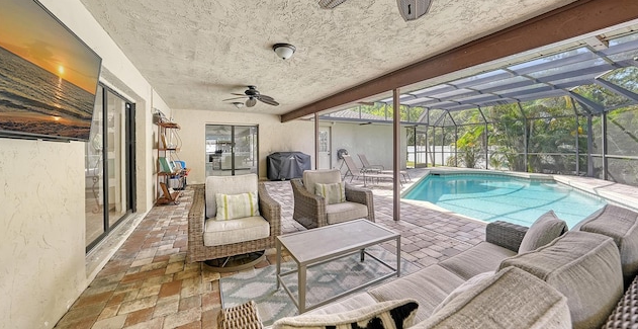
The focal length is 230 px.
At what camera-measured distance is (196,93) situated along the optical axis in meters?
5.27

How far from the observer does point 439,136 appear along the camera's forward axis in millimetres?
12207

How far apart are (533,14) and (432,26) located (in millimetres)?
870

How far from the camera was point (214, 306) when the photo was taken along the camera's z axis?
1.84 meters

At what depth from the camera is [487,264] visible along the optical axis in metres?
1.54

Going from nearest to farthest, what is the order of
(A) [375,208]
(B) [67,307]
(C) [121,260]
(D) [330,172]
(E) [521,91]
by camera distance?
1. (B) [67,307]
2. (C) [121,260]
3. (D) [330,172]
4. (A) [375,208]
5. (E) [521,91]

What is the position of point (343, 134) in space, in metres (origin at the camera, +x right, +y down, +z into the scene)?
(1.05, -1.32, 10.16)

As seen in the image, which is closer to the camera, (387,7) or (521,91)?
(387,7)

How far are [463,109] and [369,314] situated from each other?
487 inches

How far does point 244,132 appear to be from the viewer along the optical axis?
27.6ft

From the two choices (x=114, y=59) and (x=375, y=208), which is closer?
(x=114, y=59)

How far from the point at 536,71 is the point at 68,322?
26.5ft

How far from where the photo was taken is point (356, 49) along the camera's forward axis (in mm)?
2923

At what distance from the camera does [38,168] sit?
1.52 meters

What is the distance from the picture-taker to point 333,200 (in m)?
3.37

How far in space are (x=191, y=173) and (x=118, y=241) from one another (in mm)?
5198

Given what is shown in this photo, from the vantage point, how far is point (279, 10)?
6.89ft

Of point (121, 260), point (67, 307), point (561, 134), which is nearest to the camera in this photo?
point (67, 307)

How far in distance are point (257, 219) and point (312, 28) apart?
2107 mm

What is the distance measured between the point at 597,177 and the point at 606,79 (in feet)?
11.6

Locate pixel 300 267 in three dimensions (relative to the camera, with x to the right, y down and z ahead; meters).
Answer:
(-0.13, 0.72, 1.63)

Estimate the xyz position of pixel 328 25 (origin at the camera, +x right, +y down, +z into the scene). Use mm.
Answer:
(92, -1400, 2361)

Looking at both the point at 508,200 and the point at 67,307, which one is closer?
the point at 67,307
